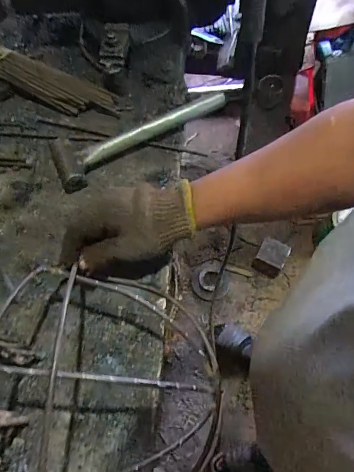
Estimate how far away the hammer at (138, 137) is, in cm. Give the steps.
Opposite edges: (52, 159), (227, 101)
Physical span parallel to the image plane ≈ 25.2 cm
Apparent span = √((227 − 52)² + (159 − 101)²) = 184 px
Focal length ≈ 360 px
Depth = focal length × physical span ÷ apparent span = 360 × 25.2 ÷ 184 = 49.3 cm
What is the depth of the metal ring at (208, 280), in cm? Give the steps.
Opposite edges: (210, 260), (210, 301)
Physical span parallel to the image plane ≈ 15.1 cm
Apparent span = 301 − 260 = 41 px
Depth = focal length × physical span ÷ apparent span = 360 × 15.1 ÷ 41 = 132.6 cm
